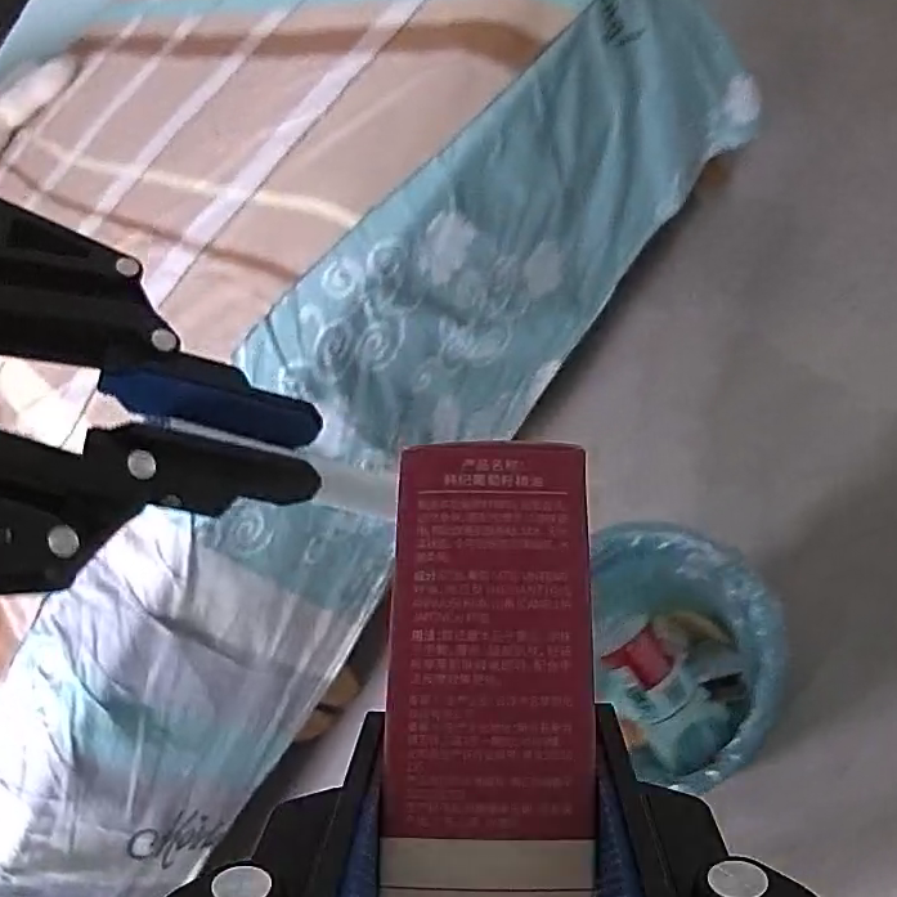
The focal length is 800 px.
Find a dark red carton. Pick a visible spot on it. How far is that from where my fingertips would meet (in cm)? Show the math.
Where the fingertips would meet: pixel (493, 769), depth ≈ 12.9 cm
Dark red carton: pixel (489, 656), depth ≈ 9.7 cm
Ahead = object depth - fingertip depth = 9.7 - 12.9 = -3.2 cm
Right of the fingertips ≈ -0.1 cm
Down from the fingertips ≈ -2.3 cm
Distance = √(ahead² + right² + down²) = √((-3.2)² + (-0.1)² + (-2.3)²) = 3.9 cm
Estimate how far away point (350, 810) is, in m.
0.09
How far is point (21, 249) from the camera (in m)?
0.15
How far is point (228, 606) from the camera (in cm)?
70.1
